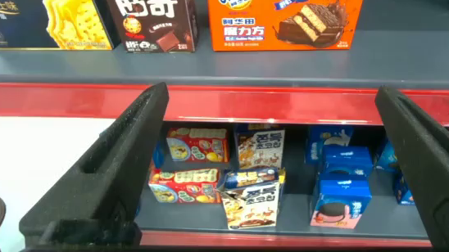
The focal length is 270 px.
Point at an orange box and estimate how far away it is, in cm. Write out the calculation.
Position in the image: (284, 1)
Endpoints: (208, 4), (361, 4)
Apparent span = 361 - 208 = 153 px
Physical span: about 17.1 cm
Depth = focal length * physical span / apparent span = 270 * 17.1 / 153 = 30.2 cm
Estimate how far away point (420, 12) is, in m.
0.43
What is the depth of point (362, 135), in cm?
68.1
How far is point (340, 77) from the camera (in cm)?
30.2
